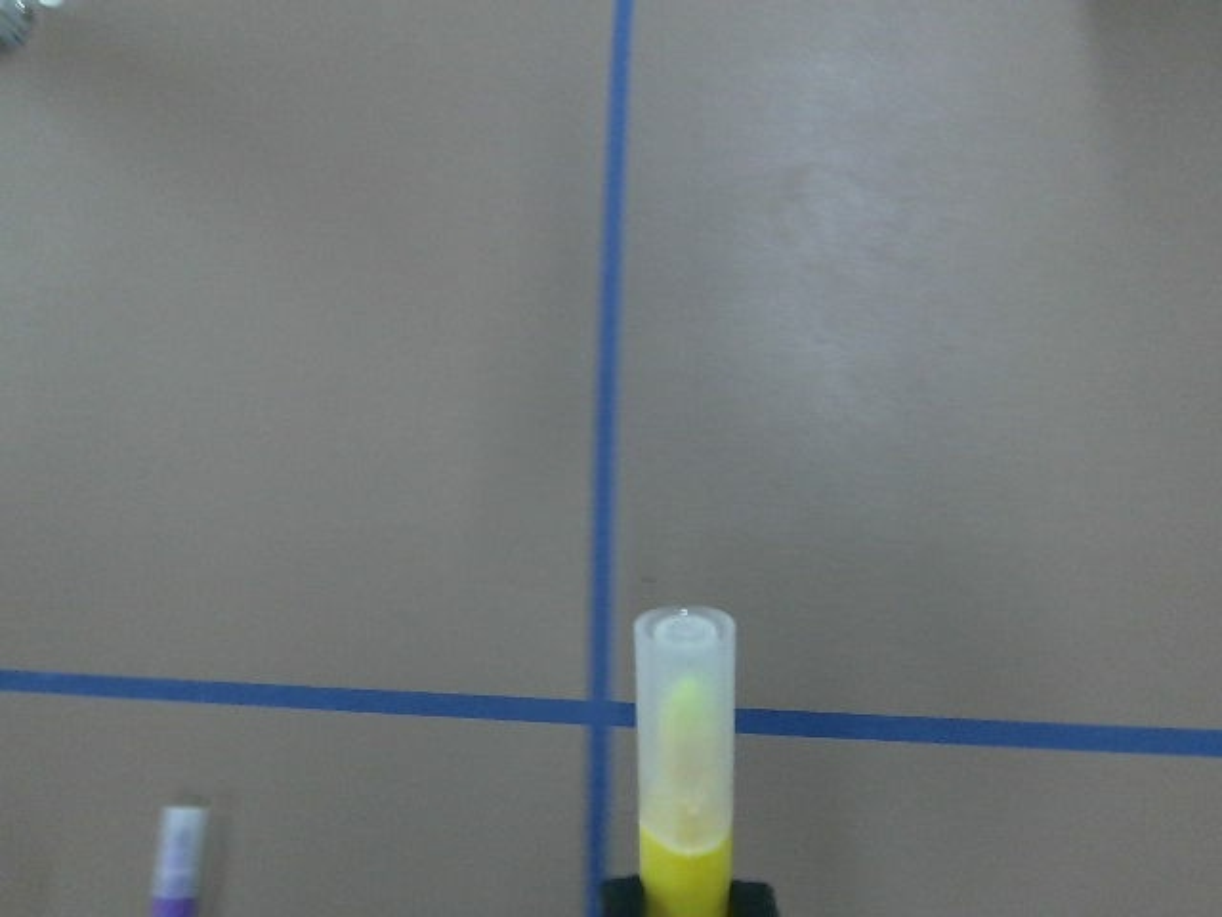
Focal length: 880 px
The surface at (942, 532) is 0 centimetres above the table.
